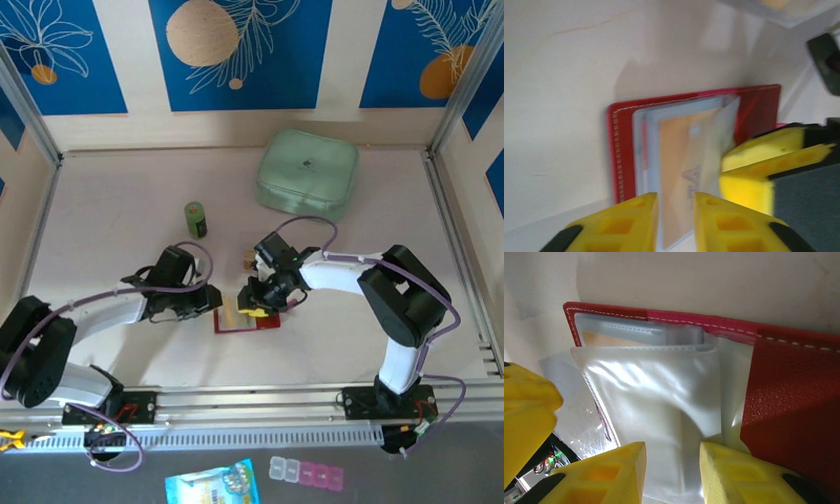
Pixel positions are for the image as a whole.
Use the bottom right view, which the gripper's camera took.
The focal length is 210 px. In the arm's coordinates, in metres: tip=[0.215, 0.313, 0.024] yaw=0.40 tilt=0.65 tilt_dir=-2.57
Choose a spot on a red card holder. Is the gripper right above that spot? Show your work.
Red card holder: at (798, 388)
Going straight down, the gripper lands at: (679, 446)
Offset right in the image: about 0.036 m
Offset up in the image: about 0.047 m
Image right, in the arm's axes = (cos(yaw), sin(yaw)) = (cos(0.40), sin(0.40)) = (0.921, 0.389)
Image up, in the arm's axes = (-sin(yaw), cos(yaw)) = (-0.389, 0.921)
Move = offset right * image right + offset up * image up = 0.036 * (0.921, 0.389) + 0.047 * (-0.389, 0.921) = (0.015, 0.057) m
Goal = tip + move = (0.215, 0.313) + (0.015, 0.057) = (0.230, 0.370) m
Distance to move = sqrt(0.015^2 + 0.057^2) = 0.059 m
Lined up (within 0.02 m)? 0.059 >= 0.02, so no
